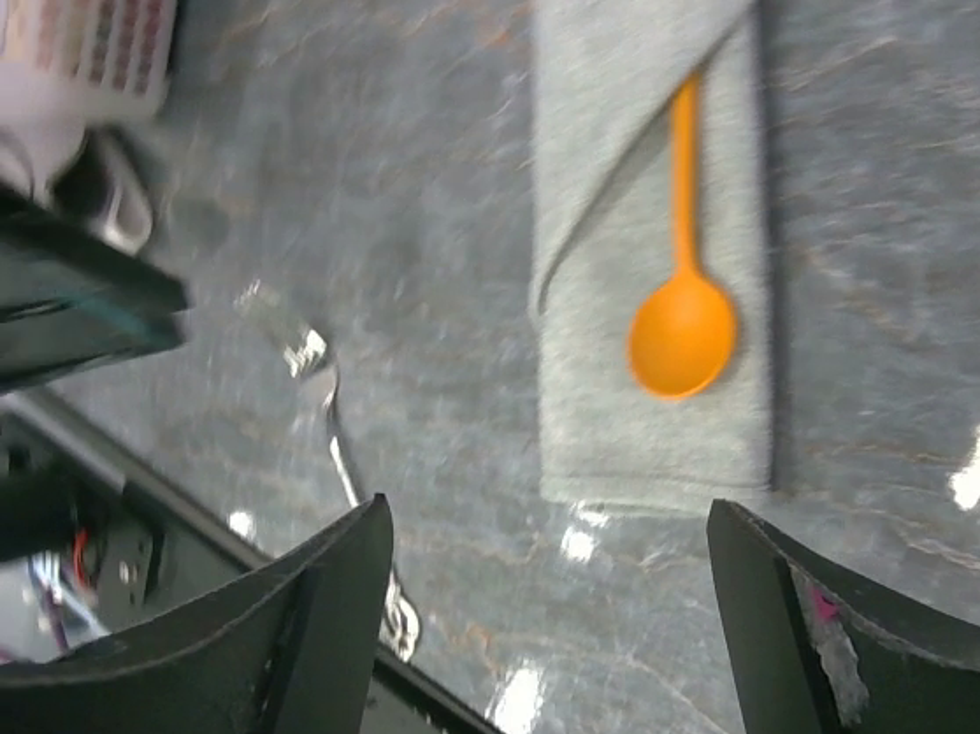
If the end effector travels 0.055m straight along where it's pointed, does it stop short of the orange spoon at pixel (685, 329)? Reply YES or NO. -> YES.
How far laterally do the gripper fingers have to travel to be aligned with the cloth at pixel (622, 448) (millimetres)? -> Right by 27mm.
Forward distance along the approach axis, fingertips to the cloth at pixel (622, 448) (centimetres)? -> About 8.5cm.
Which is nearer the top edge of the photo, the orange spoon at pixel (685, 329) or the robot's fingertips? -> The orange spoon at pixel (685, 329).
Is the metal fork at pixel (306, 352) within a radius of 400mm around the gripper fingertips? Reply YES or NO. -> YES.
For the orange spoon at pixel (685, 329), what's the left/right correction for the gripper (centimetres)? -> Right by 4.8cm.
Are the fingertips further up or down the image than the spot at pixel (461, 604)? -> Up.
